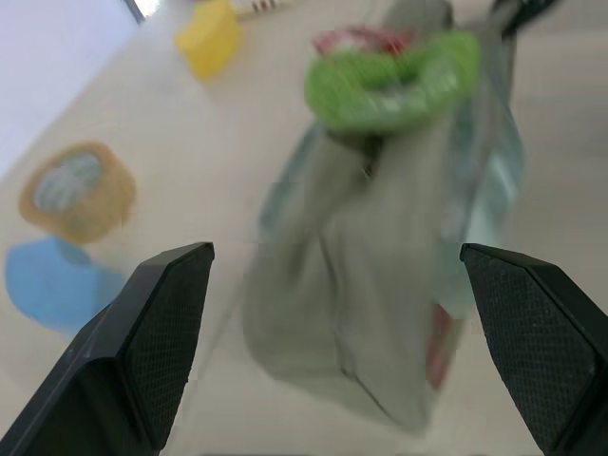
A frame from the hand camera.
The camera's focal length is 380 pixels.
> What's the real length of the keychain, longest dimension?
a: 7.1cm
b: 4.6cm
a: 7.1cm
> In this picture, how far from the camera is the keychain?
a: 15.6cm
b: 26.5cm
a: 15.6cm
